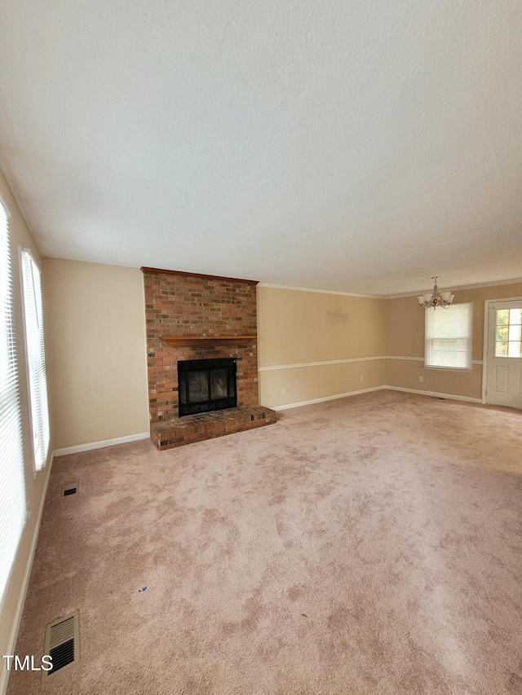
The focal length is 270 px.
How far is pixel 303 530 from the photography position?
79.5 inches

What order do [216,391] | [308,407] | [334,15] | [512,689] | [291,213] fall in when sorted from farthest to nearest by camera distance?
1. [308,407]
2. [216,391]
3. [291,213]
4. [512,689]
5. [334,15]

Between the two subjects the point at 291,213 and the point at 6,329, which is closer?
the point at 6,329

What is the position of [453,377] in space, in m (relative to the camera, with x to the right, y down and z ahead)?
(4.21, 0.66, 5.92)

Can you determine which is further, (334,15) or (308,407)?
(308,407)

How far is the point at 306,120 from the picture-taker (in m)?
1.20

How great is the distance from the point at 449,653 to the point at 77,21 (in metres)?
2.77

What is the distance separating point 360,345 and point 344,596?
18.7 feet

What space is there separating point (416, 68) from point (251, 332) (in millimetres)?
4003

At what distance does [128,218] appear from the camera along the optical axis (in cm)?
221

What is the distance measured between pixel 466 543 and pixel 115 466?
329cm

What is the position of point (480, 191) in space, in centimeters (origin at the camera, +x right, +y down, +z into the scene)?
(149, -106, 184)

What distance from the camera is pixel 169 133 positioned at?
1272 millimetres

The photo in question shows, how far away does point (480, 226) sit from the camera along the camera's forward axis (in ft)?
8.02

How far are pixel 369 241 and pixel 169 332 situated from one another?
2.90 m

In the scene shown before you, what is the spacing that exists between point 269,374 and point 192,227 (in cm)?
325

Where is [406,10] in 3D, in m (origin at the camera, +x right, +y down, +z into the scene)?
(0.42, -0.98, 0.79)

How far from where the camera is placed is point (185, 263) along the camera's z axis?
3605mm

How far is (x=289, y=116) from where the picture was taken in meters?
1.18

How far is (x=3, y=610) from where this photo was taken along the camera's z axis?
116 centimetres

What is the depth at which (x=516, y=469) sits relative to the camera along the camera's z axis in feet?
9.30

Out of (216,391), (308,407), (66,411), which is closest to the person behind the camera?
(66,411)
